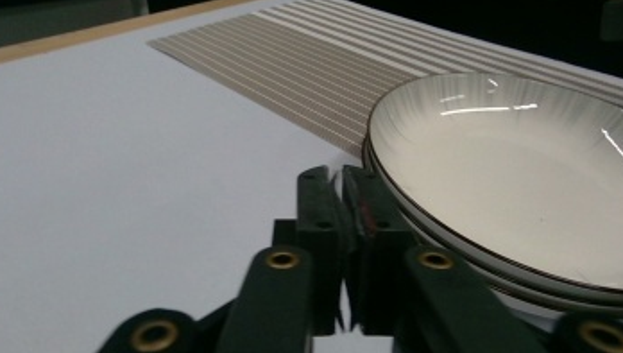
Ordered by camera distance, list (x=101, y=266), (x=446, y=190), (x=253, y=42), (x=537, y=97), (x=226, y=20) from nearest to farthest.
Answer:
1. (x=101, y=266)
2. (x=446, y=190)
3. (x=537, y=97)
4. (x=253, y=42)
5. (x=226, y=20)

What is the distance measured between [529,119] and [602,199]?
74mm

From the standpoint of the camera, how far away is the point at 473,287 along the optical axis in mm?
65

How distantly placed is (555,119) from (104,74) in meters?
0.374

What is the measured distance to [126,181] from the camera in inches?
9.43

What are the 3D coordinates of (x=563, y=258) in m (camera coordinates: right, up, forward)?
(0.131, -0.043, 0.205)

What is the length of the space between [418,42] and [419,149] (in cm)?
24.6

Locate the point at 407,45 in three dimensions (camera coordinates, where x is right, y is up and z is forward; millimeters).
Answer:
(109, 149, 449)

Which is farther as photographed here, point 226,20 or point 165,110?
point 226,20

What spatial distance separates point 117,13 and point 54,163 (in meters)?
1.599

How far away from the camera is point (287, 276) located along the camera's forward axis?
0.066m

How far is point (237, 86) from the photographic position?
1.133 ft

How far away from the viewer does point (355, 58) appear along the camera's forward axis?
1.345 feet

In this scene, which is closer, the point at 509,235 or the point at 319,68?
the point at 509,235

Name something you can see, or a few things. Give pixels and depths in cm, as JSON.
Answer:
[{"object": "stacked plates", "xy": [534, 171], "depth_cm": 26.2}]

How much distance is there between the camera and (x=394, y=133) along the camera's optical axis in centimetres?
25.2

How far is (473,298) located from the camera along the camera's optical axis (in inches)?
2.43

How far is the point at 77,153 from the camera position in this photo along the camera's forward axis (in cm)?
25.8
